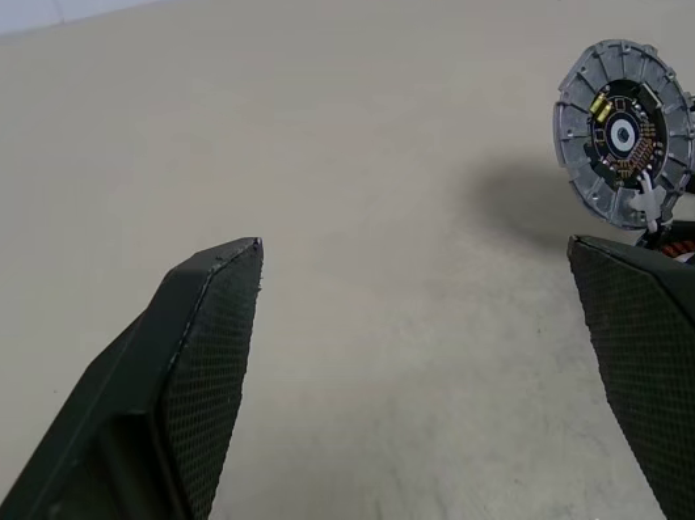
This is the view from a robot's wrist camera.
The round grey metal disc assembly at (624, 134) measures 6.4 cm across.
